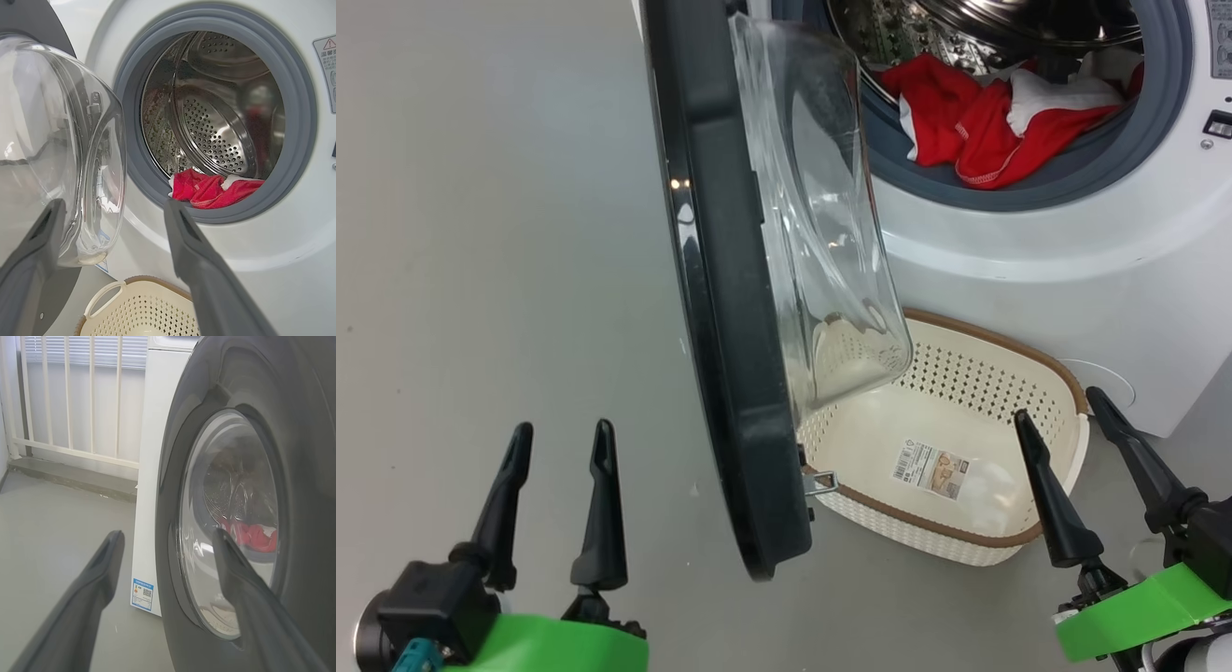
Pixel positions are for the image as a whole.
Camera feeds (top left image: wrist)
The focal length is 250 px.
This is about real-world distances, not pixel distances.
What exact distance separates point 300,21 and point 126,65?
0.812 feet

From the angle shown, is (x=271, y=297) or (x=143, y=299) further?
(x=143, y=299)

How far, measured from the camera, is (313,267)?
361 millimetres

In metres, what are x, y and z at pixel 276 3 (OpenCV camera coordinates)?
(0.114, -0.177, 0.308)

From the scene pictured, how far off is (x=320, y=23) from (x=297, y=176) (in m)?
0.17

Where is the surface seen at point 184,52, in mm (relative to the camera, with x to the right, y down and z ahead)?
(39, -321, 738)

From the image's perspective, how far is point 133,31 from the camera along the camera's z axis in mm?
412

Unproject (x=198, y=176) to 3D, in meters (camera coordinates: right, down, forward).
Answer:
(0.062, 0.019, 0.573)

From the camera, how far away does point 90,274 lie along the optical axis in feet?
2.34

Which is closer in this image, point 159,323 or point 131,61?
point 131,61

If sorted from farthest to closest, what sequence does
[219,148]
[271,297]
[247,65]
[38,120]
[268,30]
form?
[219,148]
[247,65]
[271,297]
[268,30]
[38,120]

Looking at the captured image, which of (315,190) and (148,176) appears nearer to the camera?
(315,190)

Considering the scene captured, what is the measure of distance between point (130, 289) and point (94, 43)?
0.51m

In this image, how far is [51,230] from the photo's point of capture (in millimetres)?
79

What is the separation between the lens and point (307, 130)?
1.091 feet

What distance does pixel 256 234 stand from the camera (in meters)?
0.41

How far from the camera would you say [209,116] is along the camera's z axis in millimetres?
796

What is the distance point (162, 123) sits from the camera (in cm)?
79.1

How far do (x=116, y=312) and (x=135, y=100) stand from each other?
1.493ft

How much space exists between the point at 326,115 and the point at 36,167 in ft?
1.05

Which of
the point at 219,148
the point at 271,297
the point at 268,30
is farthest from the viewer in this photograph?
the point at 219,148

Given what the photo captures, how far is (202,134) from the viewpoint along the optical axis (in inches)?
32.52

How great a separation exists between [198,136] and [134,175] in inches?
14.62
